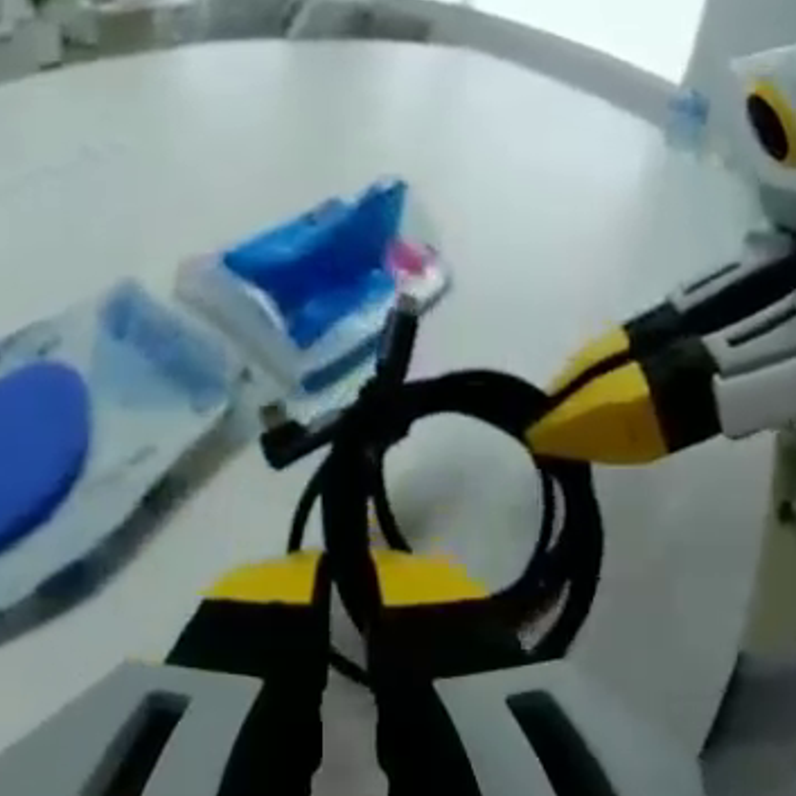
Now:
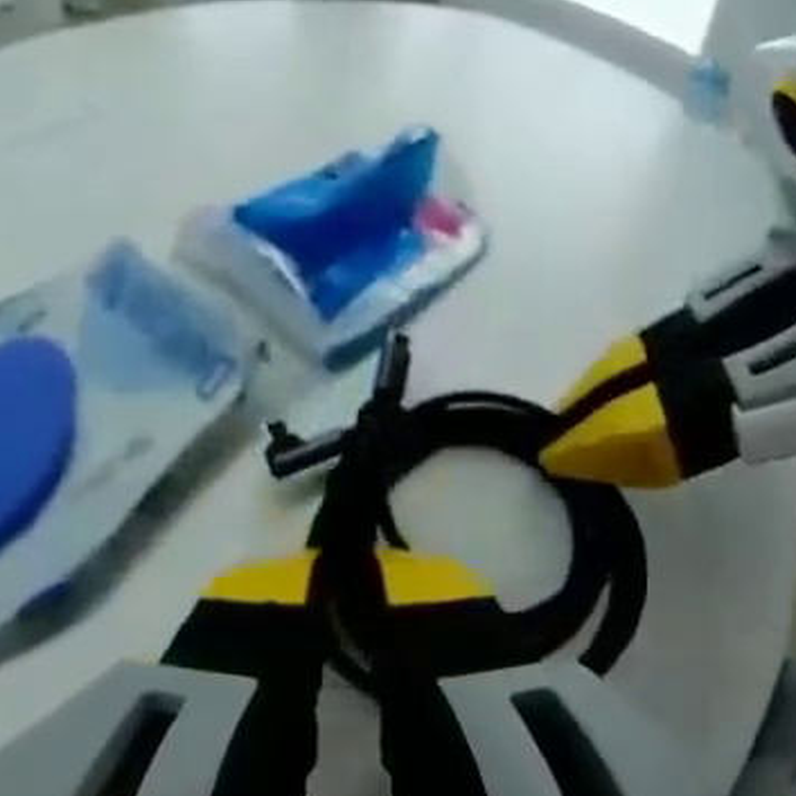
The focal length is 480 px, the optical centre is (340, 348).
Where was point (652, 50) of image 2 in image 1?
[634, 81]
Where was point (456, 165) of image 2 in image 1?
[424, 211]
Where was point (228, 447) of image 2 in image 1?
[218, 453]
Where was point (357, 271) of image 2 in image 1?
[331, 307]
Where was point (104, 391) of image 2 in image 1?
[114, 407]
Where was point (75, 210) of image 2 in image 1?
[83, 250]
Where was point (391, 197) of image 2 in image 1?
[363, 241]
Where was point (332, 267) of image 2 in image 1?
[309, 303]
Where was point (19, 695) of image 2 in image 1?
[34, 662]
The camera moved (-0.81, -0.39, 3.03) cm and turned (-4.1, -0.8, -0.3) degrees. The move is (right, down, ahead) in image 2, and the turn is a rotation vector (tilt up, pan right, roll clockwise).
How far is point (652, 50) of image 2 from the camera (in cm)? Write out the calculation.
In image 1: (634, 81)
Lens distortion: too large to triangulate
Depth by eye ~ 141.2 cm
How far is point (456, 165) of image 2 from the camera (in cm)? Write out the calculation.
In image 1: (424, 211)
Lens distortion: too large to triangulate
Depth by eye ~ 32.0 cm
